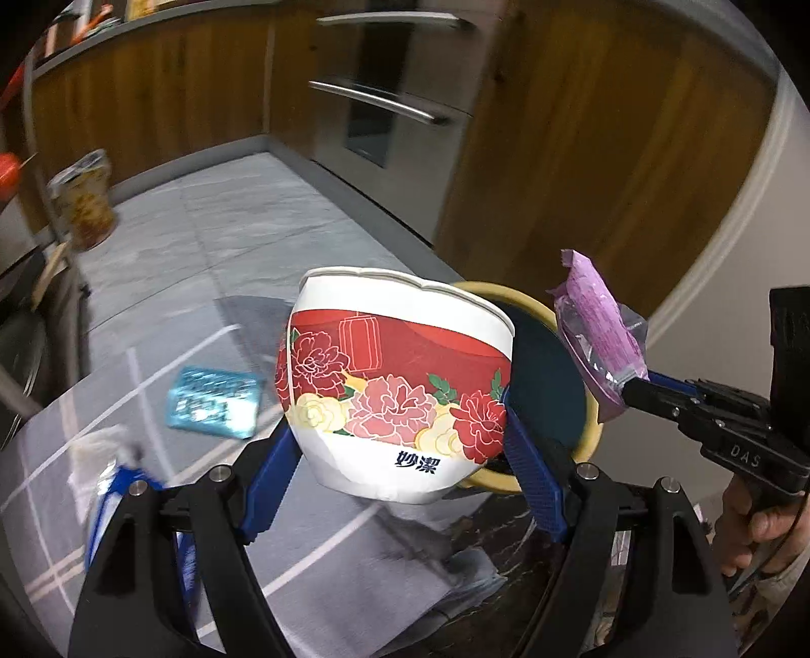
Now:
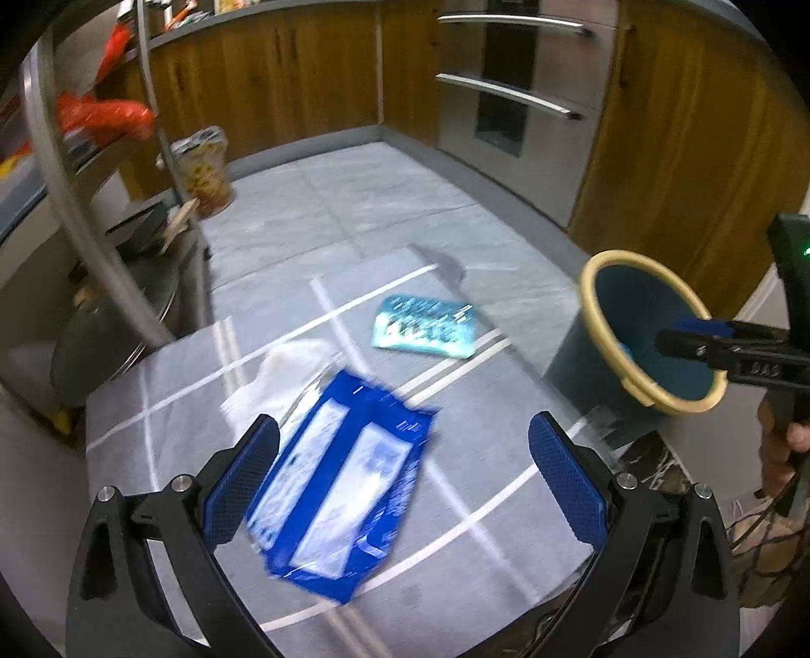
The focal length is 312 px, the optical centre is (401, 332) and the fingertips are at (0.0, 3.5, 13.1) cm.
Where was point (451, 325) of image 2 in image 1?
[234, 401]
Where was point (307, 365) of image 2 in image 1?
[104, 455]
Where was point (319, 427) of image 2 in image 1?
[110, 515]
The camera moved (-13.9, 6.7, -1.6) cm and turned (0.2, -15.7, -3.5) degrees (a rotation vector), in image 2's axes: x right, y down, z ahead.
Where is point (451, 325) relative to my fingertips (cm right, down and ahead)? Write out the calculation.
In image 1: (234, 401)
Lens distortion: too large to triangulate
Depth ≈ 31.3 cm
Right of the camera = (x − centre x) × depth / focal length = (451 − 401) × 31.3 / 312 = 5.0 cm
Down from the camera = (y − centre y) × depth / focal length = (325 − 332) × 31.3 / 312 = -0.7 cm
Offset = (right, down, depth) − fingertips = (5.0, -0.7, 31.3) − (0.0, 3.5, 13.1) = (5.0, -4.2, 18.2) cm
Between the fingers? no
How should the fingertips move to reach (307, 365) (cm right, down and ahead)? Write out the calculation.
In image 1: (104, 455)
Lens distortion: too large to triangulate
Depth ≈ 23.5 cm
Right of the camera ≈ -7.4 cm
Down from the camera ≈ 2.6 cm
Offset = (right, down, depth) − fingertips = (-7.4, 2.6, 23.5) − (0.0, 3.5, 13.1) = (-7.4, -0.9, 10.4) cm
Between the fingers? no
